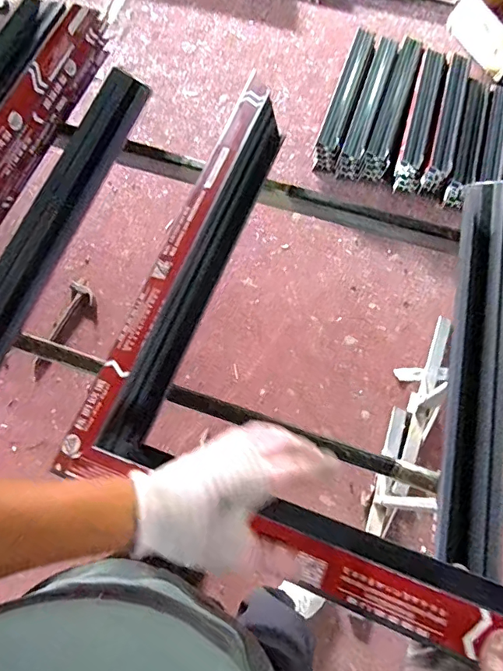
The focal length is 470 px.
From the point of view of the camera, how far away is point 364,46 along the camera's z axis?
5.995 ft

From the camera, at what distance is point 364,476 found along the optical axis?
136.4cm

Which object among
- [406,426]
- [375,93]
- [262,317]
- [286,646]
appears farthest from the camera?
[375,93]

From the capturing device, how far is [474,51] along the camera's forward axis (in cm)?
185.2

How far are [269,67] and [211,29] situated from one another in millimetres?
370

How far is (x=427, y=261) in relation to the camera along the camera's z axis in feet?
5.328

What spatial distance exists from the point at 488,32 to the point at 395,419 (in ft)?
5.283

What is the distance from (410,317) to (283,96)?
41.09 inches

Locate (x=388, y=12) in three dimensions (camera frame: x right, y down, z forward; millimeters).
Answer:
(591, -1396, 2020)

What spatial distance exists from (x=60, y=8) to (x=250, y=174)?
368 mm

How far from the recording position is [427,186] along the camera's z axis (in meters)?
1.664

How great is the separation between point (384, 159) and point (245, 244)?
58.0 cm

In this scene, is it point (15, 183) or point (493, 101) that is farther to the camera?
point (493, 101)

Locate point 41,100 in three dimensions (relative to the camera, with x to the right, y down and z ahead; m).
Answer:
(-0.309, -0.346, 0.688)

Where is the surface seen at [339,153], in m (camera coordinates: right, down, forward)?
(0.316, -0.657, 1.688)

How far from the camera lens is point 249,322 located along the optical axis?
1.572 m

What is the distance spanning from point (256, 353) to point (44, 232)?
945mm

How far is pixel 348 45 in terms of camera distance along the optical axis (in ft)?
6.480

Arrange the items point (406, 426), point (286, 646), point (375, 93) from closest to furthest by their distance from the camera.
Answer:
point (286, 646), point (406, 426), point (375, 93)

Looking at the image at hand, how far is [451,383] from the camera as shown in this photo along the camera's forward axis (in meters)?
0.571

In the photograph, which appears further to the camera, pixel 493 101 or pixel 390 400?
pixel 493 101

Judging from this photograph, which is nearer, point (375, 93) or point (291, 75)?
point (375, 93)

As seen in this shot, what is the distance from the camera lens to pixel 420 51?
181.2 centimetres
